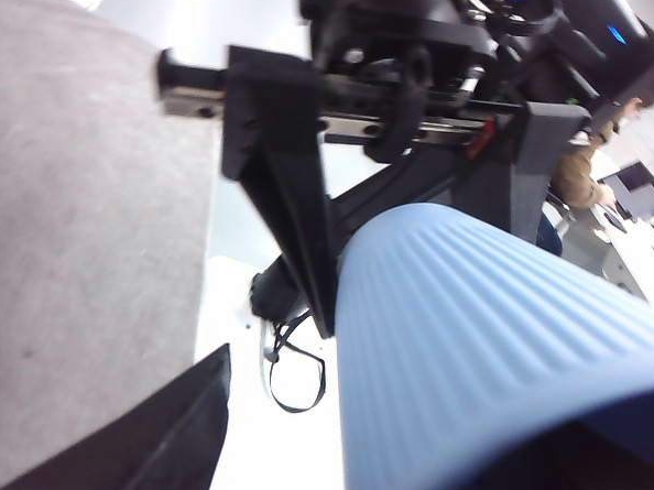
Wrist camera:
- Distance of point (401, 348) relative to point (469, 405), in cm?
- I get 2.1 cm.
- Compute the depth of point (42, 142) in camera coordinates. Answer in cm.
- Somewhere near 51.2 cm.
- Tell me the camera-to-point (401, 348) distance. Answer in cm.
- Estimated at 9.4 cm.
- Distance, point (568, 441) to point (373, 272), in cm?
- About 5.9 cm, straight-line.
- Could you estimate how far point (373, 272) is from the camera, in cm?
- Somewhere near 12.7 cm.
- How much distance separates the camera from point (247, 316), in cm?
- I'd say 53.4 cm.
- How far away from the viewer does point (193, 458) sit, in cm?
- Its depth is about 9.8 cm.
